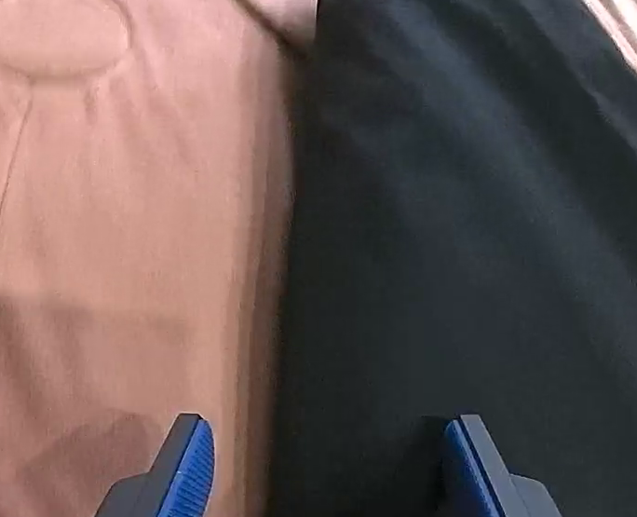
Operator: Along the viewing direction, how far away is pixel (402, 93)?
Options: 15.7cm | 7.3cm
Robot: 15.7cm
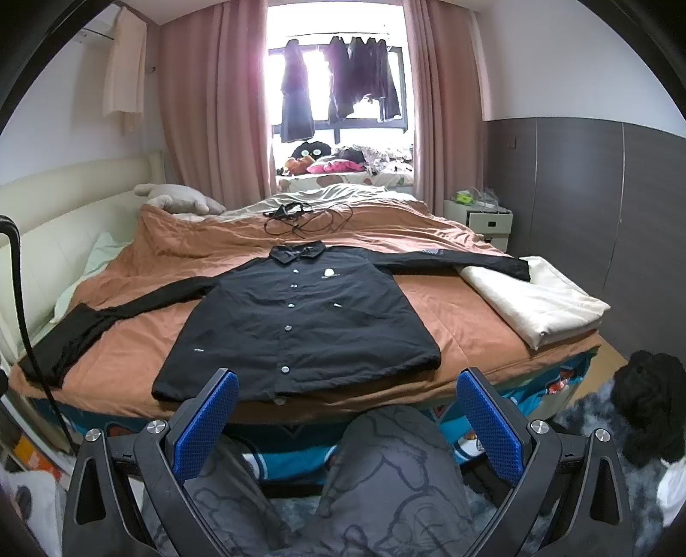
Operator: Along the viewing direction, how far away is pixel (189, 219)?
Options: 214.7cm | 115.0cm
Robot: 115.0cm
